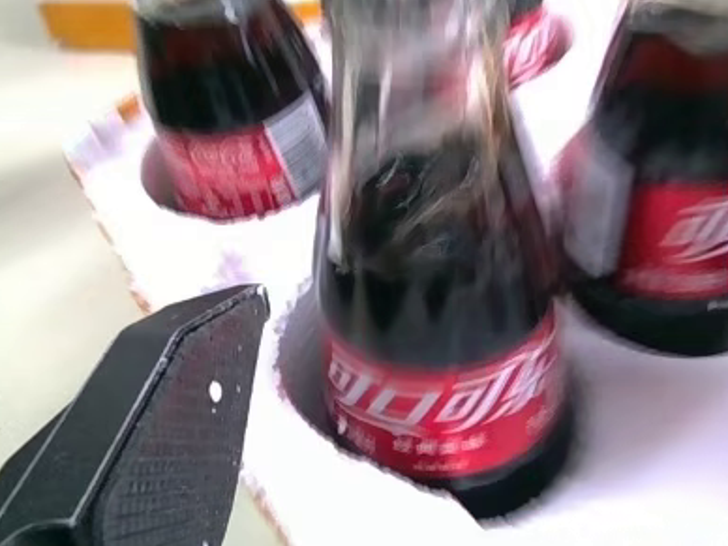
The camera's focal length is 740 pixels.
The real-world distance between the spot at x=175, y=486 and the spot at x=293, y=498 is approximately 5 centimetres.
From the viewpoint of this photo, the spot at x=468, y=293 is 14 centimetres away.
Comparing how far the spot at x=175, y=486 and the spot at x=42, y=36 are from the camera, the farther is the spot at x=42, y=36.
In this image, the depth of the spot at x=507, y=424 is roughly 14 centimetres.
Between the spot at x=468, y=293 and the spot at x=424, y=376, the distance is 2 centimetres.
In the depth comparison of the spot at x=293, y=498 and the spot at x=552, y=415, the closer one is the spot at x=293, y=498.
